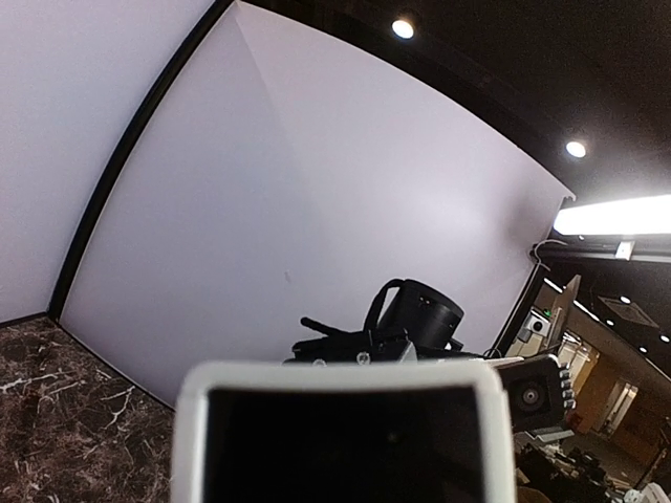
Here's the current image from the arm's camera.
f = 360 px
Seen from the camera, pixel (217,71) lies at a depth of 764 mm.
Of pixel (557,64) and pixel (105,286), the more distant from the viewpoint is pixel (557,64).
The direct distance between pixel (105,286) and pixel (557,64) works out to 2690 mm.
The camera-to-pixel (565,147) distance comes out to 2385 mm.
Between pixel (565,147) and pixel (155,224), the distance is 2943 mm.
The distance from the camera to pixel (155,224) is 773 mm.
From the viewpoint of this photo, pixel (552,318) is 721 mm away.
